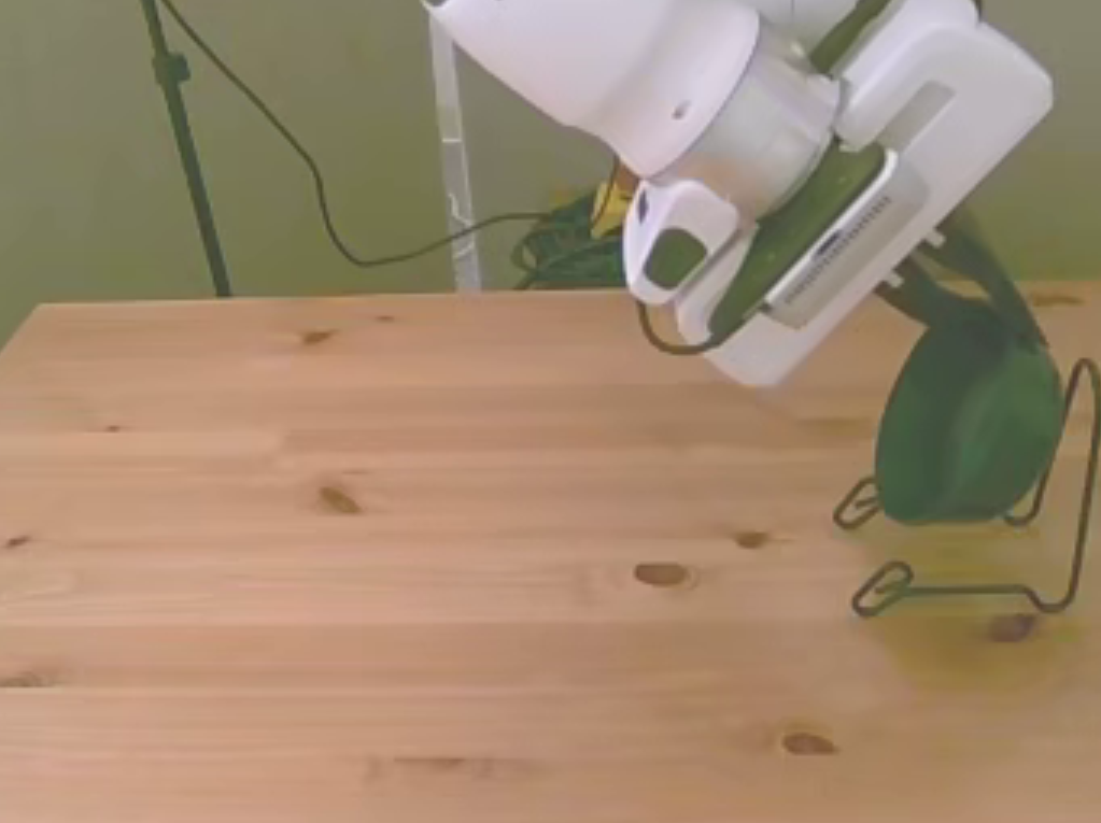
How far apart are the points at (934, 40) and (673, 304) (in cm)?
16.1
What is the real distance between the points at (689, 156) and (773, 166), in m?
0.035
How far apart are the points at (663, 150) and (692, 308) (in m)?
0.089
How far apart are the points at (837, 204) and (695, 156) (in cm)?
8.2
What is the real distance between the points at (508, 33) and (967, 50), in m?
0.190
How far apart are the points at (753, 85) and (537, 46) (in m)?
0.090
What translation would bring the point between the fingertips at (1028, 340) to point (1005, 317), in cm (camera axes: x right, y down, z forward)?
-1.8, -1.0, -2.1
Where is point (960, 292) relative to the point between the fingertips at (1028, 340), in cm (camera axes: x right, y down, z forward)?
-3.7, -2.3, -1.3
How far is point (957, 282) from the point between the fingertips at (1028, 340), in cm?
6.1
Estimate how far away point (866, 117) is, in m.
0.546
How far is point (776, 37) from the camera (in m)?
0.533
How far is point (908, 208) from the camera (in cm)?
57.1
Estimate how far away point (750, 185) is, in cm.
53.5
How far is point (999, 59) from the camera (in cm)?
53.2
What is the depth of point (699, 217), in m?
0.550
